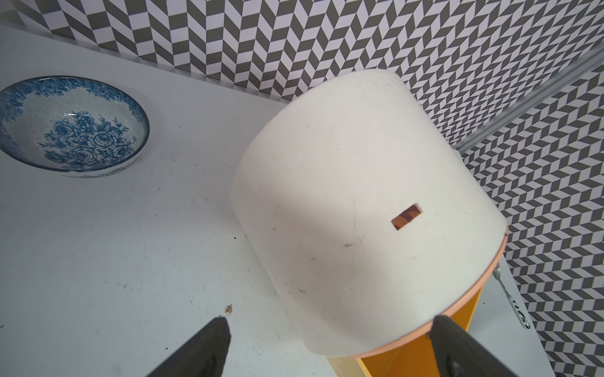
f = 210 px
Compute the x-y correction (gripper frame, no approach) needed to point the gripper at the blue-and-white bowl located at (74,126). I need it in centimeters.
Left: 30.5 cm, then up: 4.8 cm
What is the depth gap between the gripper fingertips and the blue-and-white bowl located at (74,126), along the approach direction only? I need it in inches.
About 8.3 in
